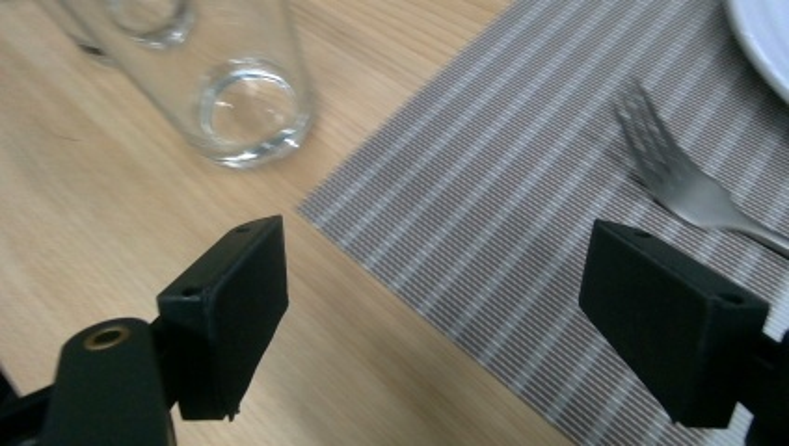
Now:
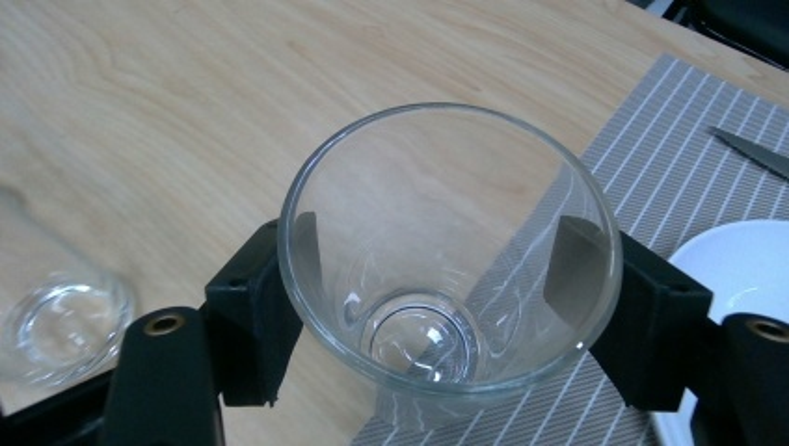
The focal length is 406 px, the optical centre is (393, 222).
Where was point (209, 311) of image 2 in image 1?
on the gripper
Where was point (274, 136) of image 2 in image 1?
out of view
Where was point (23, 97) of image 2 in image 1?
out of view
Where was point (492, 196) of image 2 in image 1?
out of view
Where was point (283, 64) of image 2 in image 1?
out of view
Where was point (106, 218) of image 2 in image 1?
out of view
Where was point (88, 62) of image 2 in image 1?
out of view
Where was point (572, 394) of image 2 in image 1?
[650, 56]
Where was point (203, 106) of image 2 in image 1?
out of view
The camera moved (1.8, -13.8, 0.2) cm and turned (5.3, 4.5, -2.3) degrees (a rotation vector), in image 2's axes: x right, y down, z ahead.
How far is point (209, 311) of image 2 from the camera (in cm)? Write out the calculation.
Same point in image 1: it moves with the camera, so can't triangulate
Estimated depth ≈ 7.0 cm
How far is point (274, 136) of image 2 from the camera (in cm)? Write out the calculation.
Same point in image 1: out of view, so can't triangulate
Estimated depth ≈ 26.9 cm
